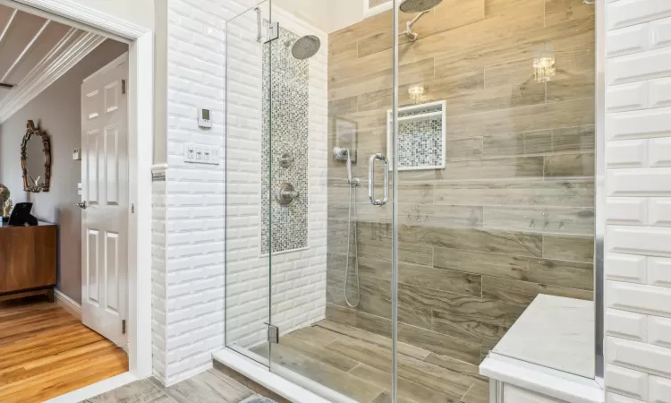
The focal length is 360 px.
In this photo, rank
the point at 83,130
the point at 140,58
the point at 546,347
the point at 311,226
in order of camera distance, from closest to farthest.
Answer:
the point at 546,347 → the point at 140,58 → the point at 311,226 → the point at 83,130

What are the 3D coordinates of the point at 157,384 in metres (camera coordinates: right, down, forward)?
(-0.98, 1.01, 1.97)

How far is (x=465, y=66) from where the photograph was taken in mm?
2246

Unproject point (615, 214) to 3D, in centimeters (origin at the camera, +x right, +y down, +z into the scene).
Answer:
(75, 3, 96)

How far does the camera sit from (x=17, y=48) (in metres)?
3.30

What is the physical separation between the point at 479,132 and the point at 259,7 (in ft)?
5.12

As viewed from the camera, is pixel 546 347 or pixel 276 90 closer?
pixel 546 347

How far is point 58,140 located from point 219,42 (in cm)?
250

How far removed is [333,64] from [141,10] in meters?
1.18

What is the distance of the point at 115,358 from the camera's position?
2314 mm

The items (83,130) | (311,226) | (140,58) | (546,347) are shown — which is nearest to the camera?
(546,347)

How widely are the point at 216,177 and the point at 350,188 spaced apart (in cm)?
85

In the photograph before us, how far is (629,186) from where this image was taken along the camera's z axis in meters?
0.93

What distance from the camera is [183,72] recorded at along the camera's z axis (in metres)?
2.02

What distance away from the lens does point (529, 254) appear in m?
2.06

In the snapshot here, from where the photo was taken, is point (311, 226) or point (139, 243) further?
point (311, 226)

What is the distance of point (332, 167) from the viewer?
93.4 inches

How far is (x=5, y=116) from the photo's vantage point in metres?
5.07

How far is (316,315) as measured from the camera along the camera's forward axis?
240 cm

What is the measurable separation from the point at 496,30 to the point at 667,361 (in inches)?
74.6

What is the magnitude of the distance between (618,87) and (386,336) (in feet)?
5.72

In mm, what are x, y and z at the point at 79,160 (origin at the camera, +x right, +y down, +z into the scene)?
(-2323, -369, 3232)
